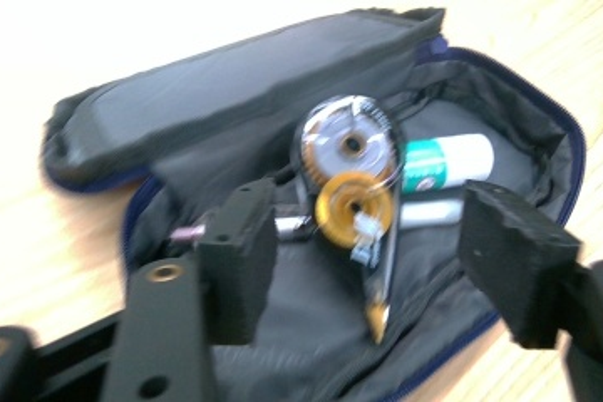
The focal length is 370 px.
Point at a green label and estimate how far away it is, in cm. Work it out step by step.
Pixel: (422, 164)
Edges: (424, 139), (424, 190)
Size in pixels = 190 - 139 = 51 px
Actual size: about 2.5 cm
Depth = focal length * actual size / size in pixels = 370 * 2.5 / 51 = 18.1 cm
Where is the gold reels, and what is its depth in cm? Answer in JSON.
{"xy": [355, 183], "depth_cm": 14.5}
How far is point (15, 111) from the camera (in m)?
0.206
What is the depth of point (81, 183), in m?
0.144
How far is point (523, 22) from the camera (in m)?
0.307
